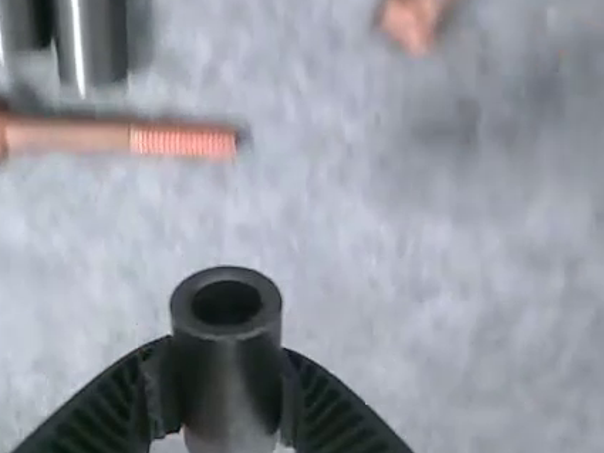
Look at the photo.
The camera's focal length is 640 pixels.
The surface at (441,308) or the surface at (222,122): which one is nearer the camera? the surface at (222,122)
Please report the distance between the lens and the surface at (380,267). 210 mm
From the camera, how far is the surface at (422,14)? 161 mm
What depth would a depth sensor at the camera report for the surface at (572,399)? 235 mm
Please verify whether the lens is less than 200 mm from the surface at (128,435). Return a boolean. true
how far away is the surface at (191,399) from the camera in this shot 116 mm
